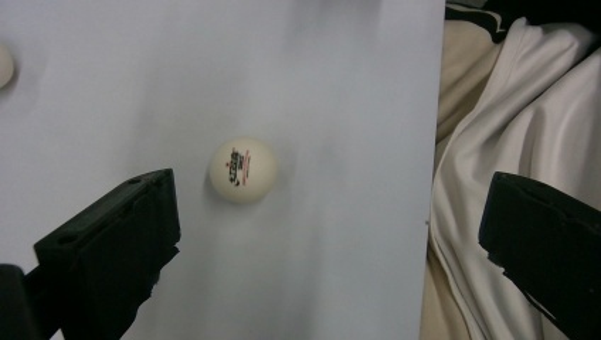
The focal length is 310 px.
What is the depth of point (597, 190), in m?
0.222
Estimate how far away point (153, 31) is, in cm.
21.7
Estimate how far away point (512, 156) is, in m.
0.245
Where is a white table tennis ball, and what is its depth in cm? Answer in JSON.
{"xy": [243, 170], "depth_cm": 16.9}
